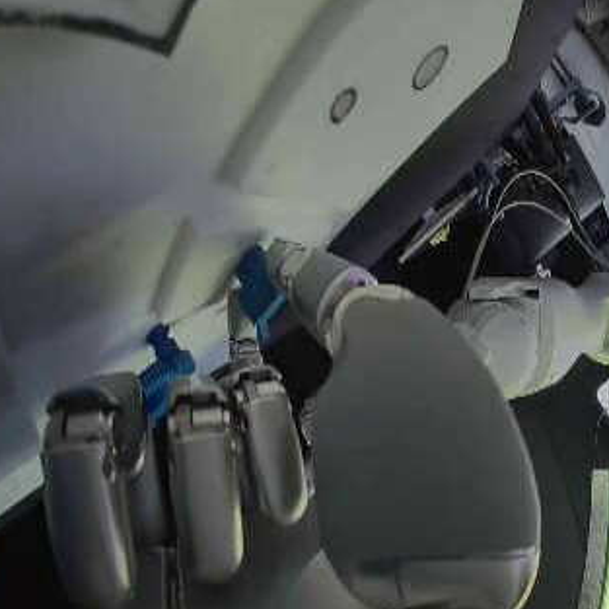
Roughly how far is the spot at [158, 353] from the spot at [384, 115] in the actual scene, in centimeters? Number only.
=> 15.4
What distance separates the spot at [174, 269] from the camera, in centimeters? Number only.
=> 10.3
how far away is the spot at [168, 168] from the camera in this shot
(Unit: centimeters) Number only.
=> 7.0
